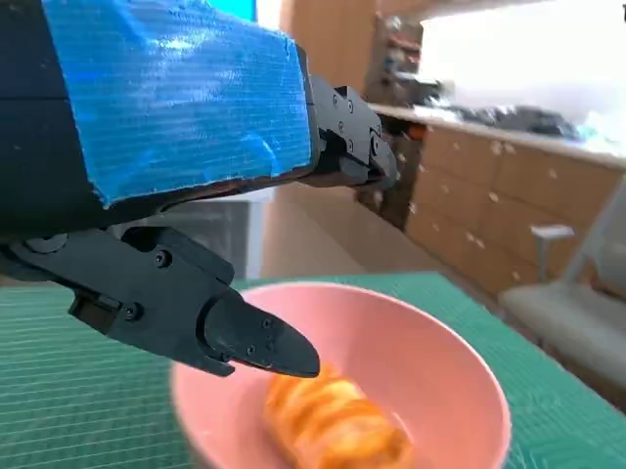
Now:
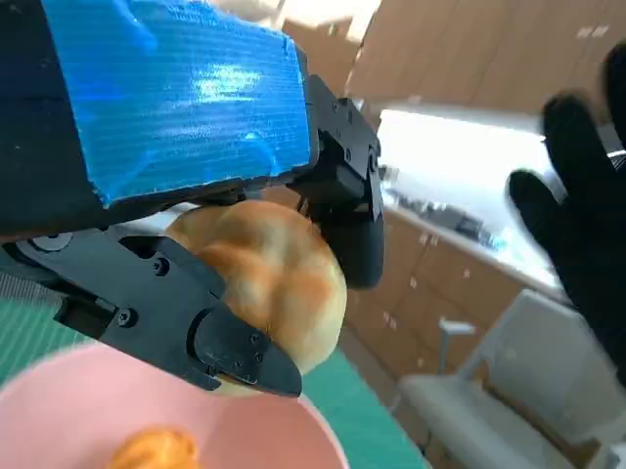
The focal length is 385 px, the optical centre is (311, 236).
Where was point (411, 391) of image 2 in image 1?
[515, 305]
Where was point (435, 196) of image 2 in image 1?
[500, 101]
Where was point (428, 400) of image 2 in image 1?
[534, 309]
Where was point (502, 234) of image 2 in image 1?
[587, 122]
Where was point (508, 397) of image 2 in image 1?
[624, 293]
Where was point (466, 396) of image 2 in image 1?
[575, 299]
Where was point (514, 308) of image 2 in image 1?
[617, 199]
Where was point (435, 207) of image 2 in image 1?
[504, 111]
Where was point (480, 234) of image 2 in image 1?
[562, 128]
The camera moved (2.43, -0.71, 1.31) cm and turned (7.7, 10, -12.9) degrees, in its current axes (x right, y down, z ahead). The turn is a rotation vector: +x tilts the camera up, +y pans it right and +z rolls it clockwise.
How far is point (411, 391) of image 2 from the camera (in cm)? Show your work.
Same point in image 1: (515, 305)
Lens distortion: small
With the camera's turn undone = (515, 305) rotated by (-7.7, -10, 12.9) degrees = (417, 389)
Parallax in x = 417 − 411 = 6 px, too small to triangulate
Depth ≈ 125.9 cm
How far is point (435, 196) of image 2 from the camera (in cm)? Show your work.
Same point in image 1: (500, 101)
Lens distortion: small
With the camera's turn undone = (500, 101) rotated by (-7.7, -10, 12.9) degrees = (436, 197)
Parallax in x = 436 − 435 = 1 px, too small to triangulate
Depth ≈ 250.8 cm
